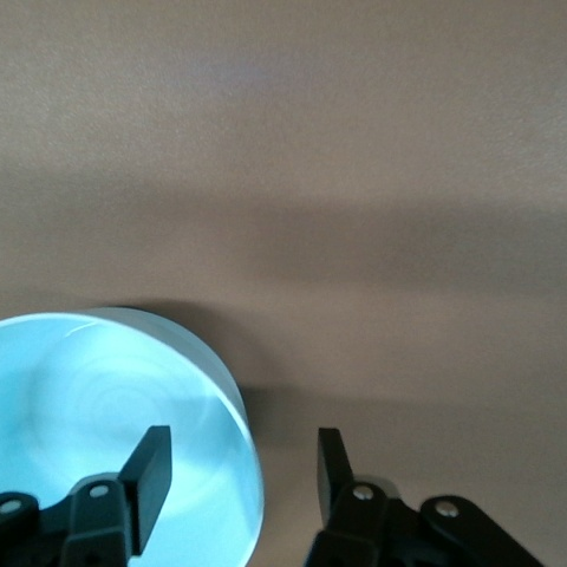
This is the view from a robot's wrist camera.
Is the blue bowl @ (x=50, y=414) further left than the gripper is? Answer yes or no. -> yes
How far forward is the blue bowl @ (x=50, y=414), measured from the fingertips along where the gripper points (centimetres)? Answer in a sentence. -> The forward distance from the fingertips along the gripper's pointing direction to the blue bowl @ (x=50, y=414) is 2.4 cm.
